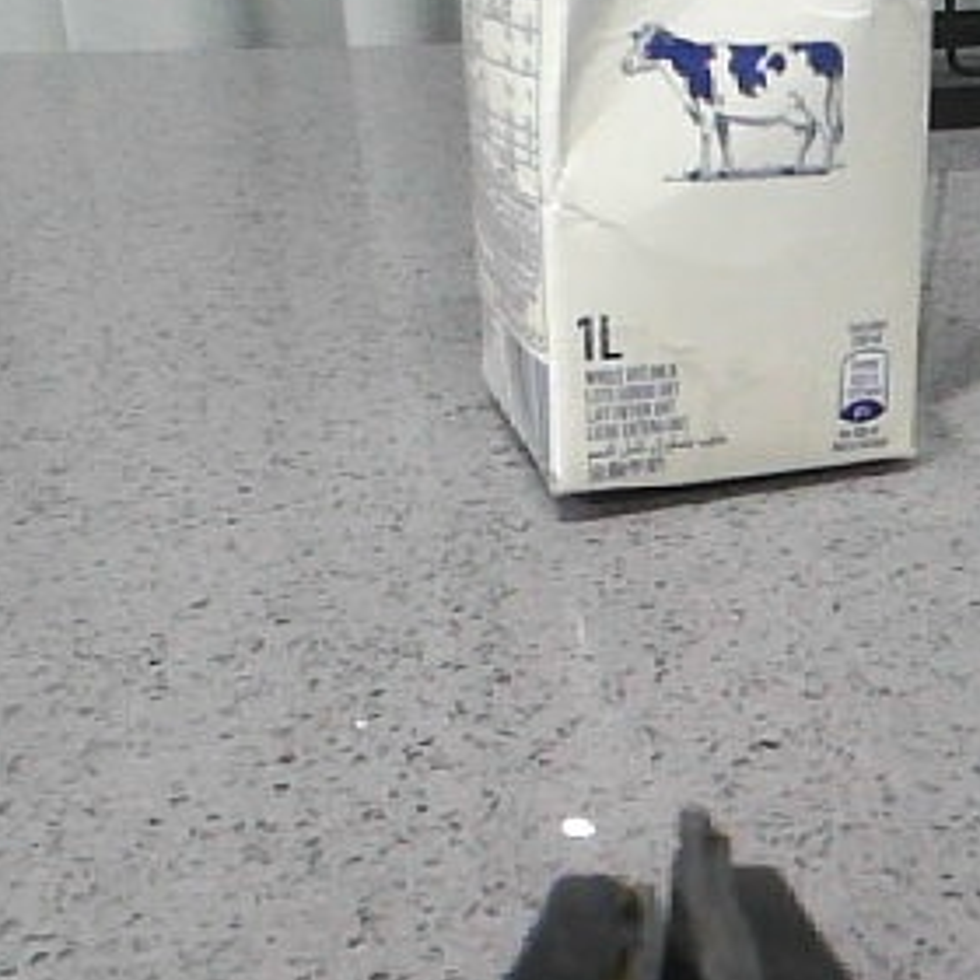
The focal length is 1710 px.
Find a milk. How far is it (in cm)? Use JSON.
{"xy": [698, 166], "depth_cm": 29.9}
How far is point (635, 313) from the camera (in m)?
0.308
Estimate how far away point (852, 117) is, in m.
0.302
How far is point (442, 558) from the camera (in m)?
0.315
